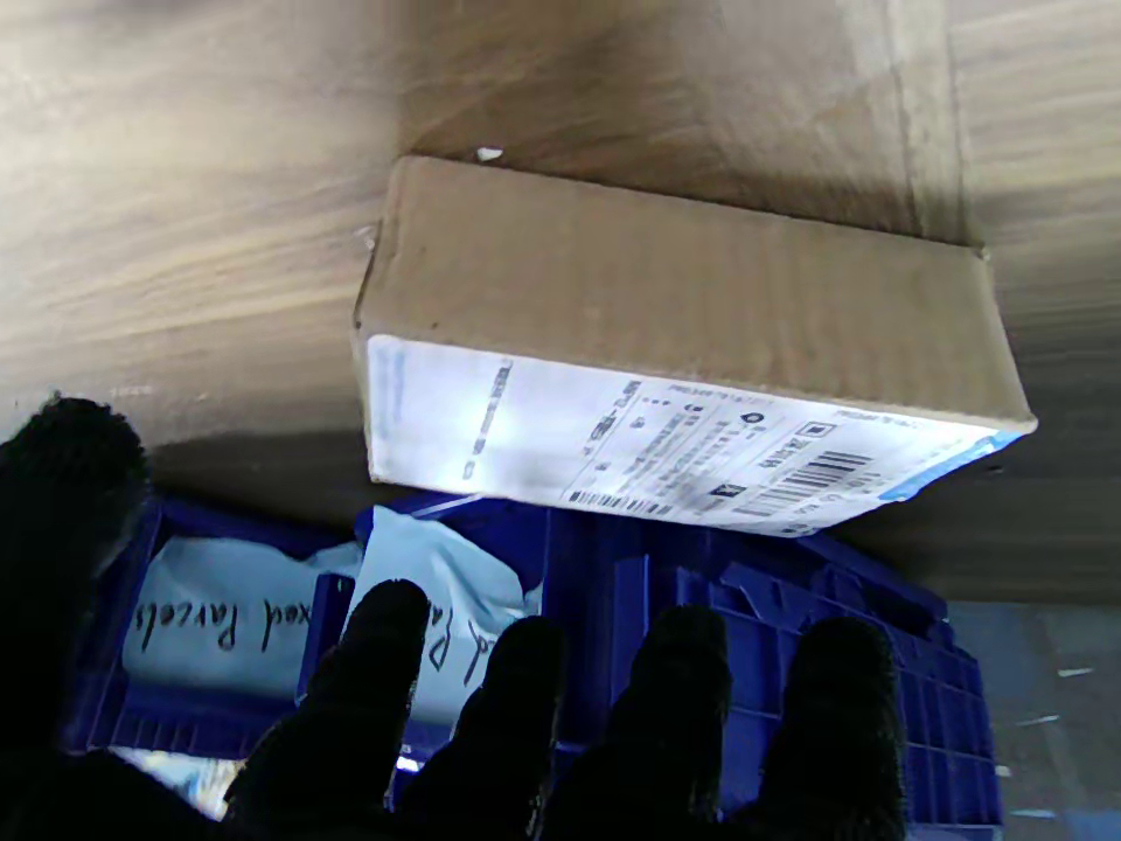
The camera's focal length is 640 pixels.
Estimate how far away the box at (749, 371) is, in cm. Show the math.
Real span ≈ 12.4 cm
Endpoints: (355, 313), (1030, 413)
Span in pixels = √((1030 − 355)² + (413 − 313)²) = 682 px
Depth = focal length × real span ÷ span in pixels = 640 × 12.4 ÷ 682 = 11.6 cm
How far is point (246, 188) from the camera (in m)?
0.145
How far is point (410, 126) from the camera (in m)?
0.124
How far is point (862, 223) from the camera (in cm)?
13.1
